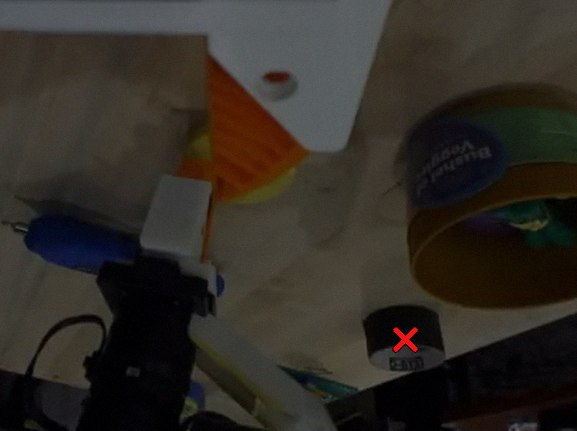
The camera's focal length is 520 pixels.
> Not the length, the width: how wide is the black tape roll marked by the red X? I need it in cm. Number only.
8.2
